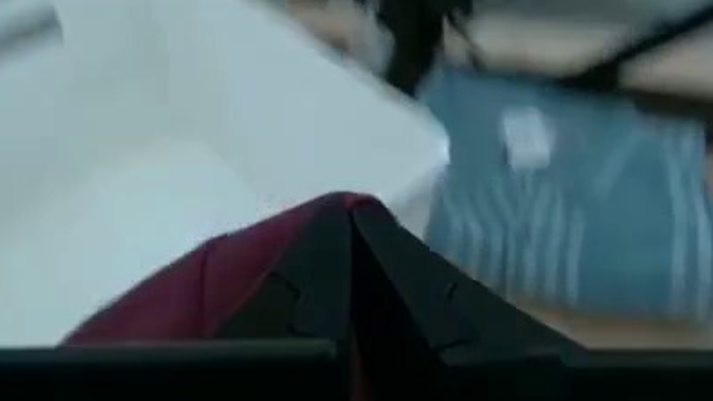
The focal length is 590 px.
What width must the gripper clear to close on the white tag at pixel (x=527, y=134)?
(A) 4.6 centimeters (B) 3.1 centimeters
(A)
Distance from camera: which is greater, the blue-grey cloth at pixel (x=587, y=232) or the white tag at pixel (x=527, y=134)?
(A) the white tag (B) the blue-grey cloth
(A)
